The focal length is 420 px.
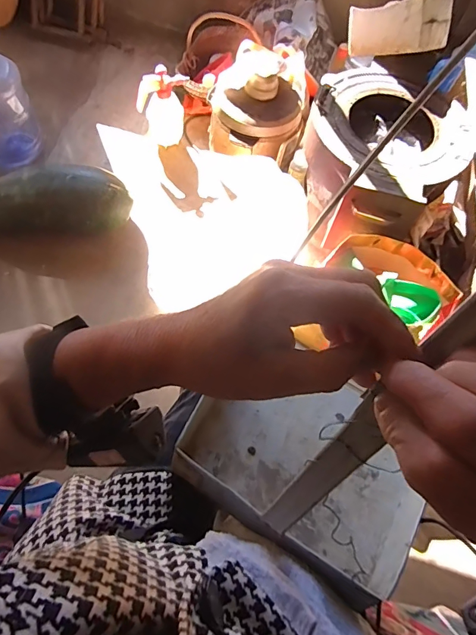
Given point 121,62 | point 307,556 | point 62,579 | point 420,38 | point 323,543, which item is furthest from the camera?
point 121,62

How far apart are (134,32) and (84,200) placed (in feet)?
3.199

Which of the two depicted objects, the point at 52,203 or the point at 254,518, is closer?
the point at 254,518

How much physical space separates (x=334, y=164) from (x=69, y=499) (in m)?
0.878

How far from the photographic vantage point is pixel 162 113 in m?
1.291

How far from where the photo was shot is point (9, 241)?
3.768 ft

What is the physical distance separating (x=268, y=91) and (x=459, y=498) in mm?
1220

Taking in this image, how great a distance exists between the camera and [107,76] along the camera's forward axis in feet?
5.011

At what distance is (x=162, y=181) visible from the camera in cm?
135.7

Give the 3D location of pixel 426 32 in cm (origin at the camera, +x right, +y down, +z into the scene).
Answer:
(46.7, -71.4, 102.7)

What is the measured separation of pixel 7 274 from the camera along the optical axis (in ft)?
3.837

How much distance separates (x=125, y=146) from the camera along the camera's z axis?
54.67 inches

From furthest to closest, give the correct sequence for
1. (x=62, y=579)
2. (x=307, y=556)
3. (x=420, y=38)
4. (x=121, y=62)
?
(x=121, y=62) > (x=420, y=38) > (x=307, y=556) > (x=62, y=579)

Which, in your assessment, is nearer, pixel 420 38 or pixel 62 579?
pixel 62 579

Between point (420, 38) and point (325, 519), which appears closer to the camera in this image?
point (325, 519)

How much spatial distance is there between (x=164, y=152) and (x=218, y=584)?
4.452 feet

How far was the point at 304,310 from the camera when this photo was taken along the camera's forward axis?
194 millimetres

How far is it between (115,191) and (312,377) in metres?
1.074

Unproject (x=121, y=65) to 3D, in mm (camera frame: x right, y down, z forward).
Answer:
(-466, -1007, 1556)

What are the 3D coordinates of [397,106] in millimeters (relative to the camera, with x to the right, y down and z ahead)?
(424, -566, 1108)

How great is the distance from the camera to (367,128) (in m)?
1.108

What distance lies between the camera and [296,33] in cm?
134.0

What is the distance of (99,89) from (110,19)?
13.91 inches
